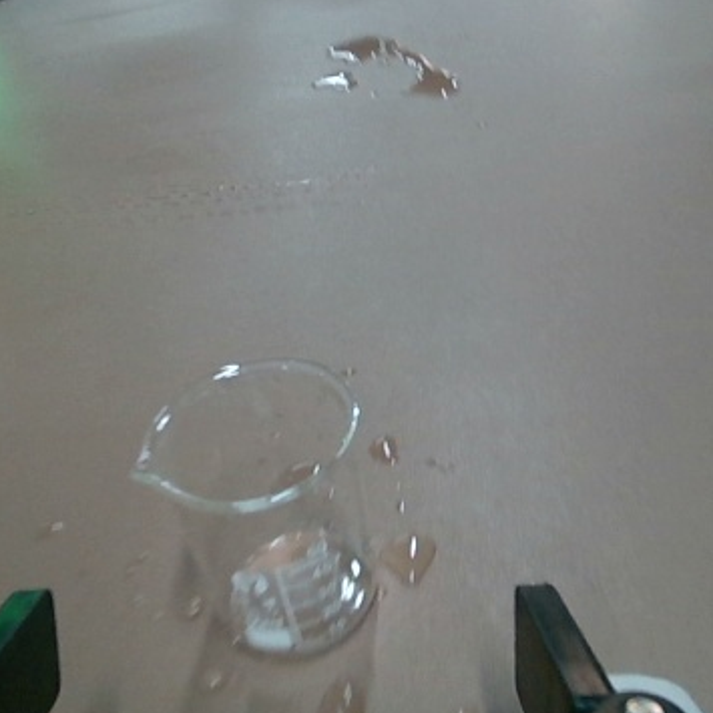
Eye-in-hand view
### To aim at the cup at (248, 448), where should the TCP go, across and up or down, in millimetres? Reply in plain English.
Roughly 19 mm left and 3 mm up.

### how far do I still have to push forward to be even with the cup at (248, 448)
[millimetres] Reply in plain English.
99 mm forward.

